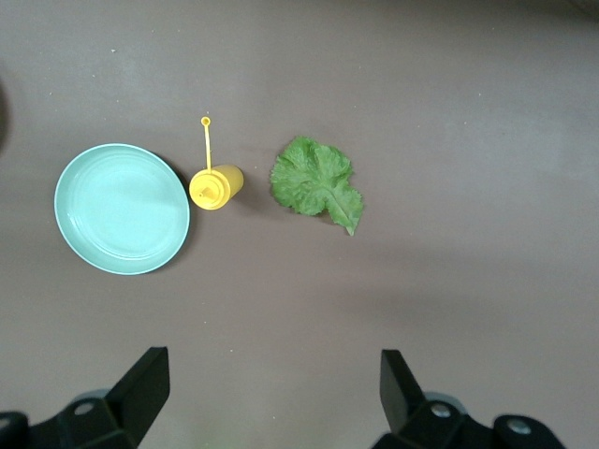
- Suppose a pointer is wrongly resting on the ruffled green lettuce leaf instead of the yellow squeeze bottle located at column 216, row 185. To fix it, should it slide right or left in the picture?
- left
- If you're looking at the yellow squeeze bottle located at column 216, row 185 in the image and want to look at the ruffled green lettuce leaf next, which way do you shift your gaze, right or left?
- right
